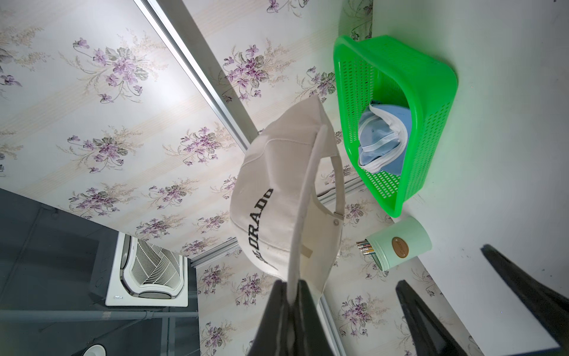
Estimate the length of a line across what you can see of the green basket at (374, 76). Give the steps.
Actual span ~ 34.9 cm
Edges: (358, 173), (403, 44)
Span in the image = sqrt((403 - 358)**2 + (173 - 44)**2) = 137 px
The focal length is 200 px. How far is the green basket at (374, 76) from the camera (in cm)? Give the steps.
Depth = focal length * actual span / span in the image = 200 * 34.9 / 137 = 50.9 cm
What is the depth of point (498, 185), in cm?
30.4
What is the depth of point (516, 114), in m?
0.244
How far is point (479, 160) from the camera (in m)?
0.318
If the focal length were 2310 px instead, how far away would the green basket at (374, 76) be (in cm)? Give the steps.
Depth = focal length * actual span / span in the image = 2310 * 34.9 / 137 = 588.5 cm
